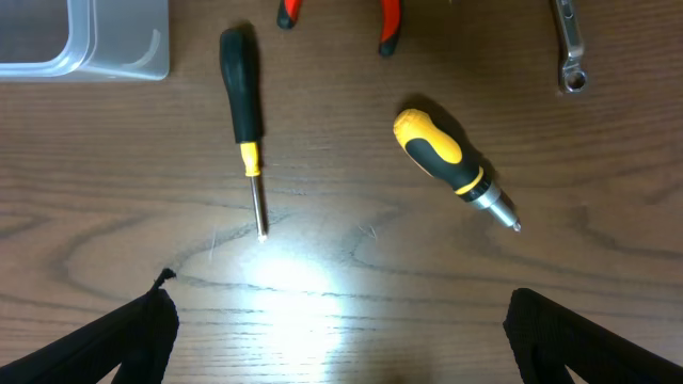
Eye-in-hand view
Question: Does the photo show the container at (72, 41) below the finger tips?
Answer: no

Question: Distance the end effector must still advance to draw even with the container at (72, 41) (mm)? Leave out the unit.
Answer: 95

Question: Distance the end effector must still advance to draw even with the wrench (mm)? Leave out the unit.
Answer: 171

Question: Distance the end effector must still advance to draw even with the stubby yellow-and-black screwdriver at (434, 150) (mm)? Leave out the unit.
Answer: 138

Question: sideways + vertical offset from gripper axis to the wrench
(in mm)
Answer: right 156 and up 46

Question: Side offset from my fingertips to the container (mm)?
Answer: left 120

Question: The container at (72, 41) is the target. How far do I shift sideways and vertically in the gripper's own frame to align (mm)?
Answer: left 120 and up 68

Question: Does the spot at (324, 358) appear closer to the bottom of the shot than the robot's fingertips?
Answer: yes

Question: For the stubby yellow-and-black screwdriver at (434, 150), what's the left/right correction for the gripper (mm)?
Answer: right 60

